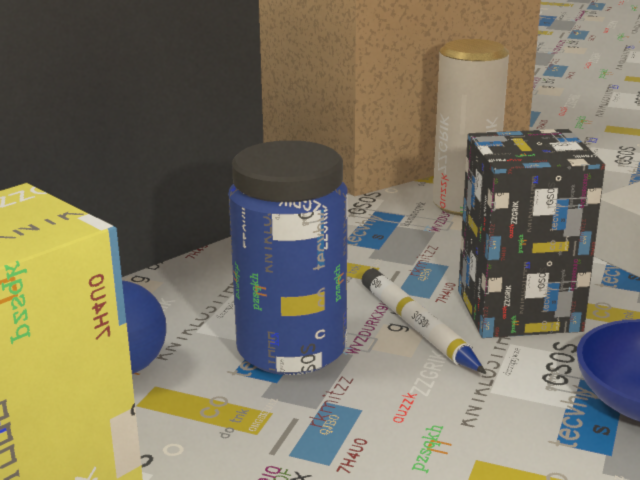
From the lens, the jar at [289, 255] is about 54.6 centimeters away.
Relative to the camera, the box at [528, 231] sits at a depth of 59.3 centimeters.
The marker at [422, 320] has a depth from the camera of 61.9 centimeters.
The can at [465, 110] lies at roughly 75.4 centimeters from the camera.
The distance between the lens and the surface at [395, 57] is 80.4 centimeters.
The straight-line distance between the box at [528, 231] and the can at [465, 110] is 18.7 centimeters.
In this image, the depth of the surface at [40, 361] is roughly 36.3 centimeters.
